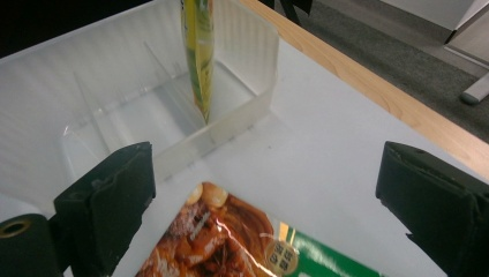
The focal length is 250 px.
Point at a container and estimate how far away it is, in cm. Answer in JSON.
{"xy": [96, 90], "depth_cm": 27.5}
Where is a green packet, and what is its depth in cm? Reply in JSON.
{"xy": [223, 239], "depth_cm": 20.0}
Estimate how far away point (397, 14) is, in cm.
140.8
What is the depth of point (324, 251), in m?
0.198
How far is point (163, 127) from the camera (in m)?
0.282
